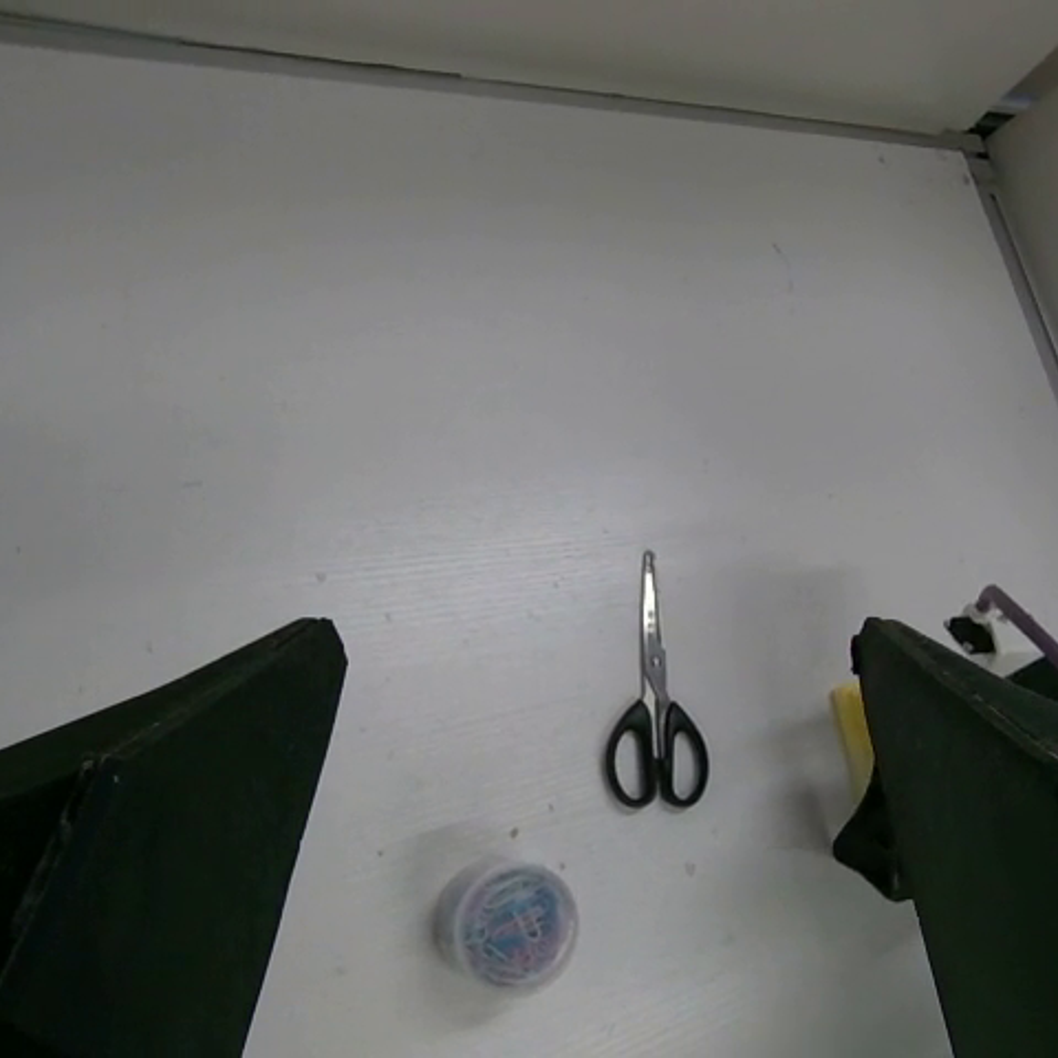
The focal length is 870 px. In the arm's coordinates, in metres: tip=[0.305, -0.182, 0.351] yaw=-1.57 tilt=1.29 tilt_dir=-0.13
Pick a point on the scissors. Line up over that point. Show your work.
Scissors: pixel (653, 721)
Where the gripper would land: (355, 794)
Gap right in the picture ≈ 0.167 m
Gap up in the picture ≈ 0.047 m
Picture right, in the arm's axes = (cos(yaw), sin(yaw)) = (cos(-1.57), sin(-1.57)) = (0.001, -1.000)
Picture up, in the arm's axes = (-sin(yaw), cos(yaw)) = (1.000, 0.001)
Move = gap right * picture right + gap up * picture up = 0.167 * (0.001, -1.000) + 0.047 * (1.000, 0.001) = (0.047, -0.167) m
Target = tip + move = (0.305, -0.182) + (0.047, -0.167) = (0.352, -0.349) m
Length of the move = sqrt(0.047^2 + (-0.167)^2) = 0.173 m
Lined up to begin with (within 0.02 m)? 0.173 >= 0.02, so no
